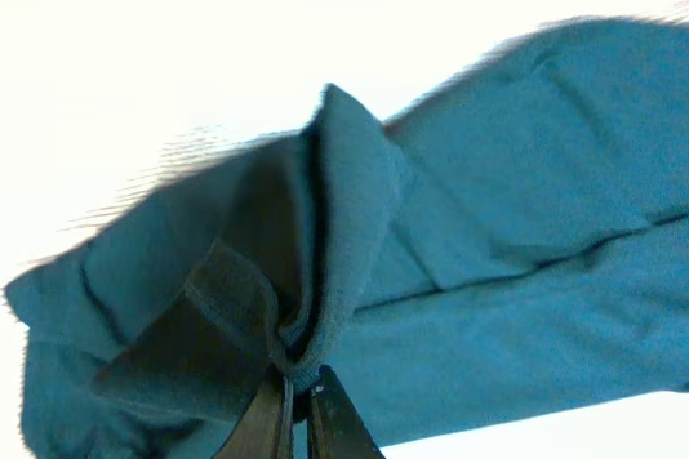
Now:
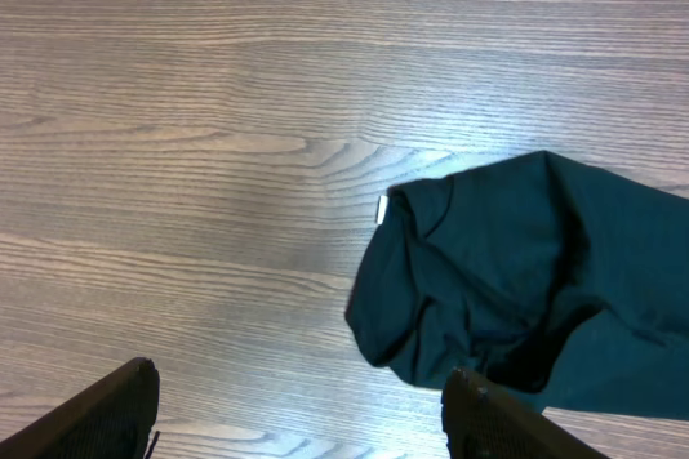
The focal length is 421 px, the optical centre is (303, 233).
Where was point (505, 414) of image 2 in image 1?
on the gripper
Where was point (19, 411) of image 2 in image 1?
out of view
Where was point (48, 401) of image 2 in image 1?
out of view
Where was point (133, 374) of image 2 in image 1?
on the gripper
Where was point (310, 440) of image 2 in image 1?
out of view
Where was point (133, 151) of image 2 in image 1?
out of view
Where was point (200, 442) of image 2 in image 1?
out of view
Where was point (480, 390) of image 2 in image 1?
on the gripper
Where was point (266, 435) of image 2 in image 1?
out of view
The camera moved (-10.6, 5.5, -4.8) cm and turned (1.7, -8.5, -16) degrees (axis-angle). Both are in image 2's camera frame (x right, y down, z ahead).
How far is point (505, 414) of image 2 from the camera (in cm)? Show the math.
Same point in image 1: it moves with the camera, so can't triangulate
Depth by eye ≈ 6.9 cm
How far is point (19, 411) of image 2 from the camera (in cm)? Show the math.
Same point in image 1: out of view, so can't triangulate
Depth by eye ≈ 43.4 cm
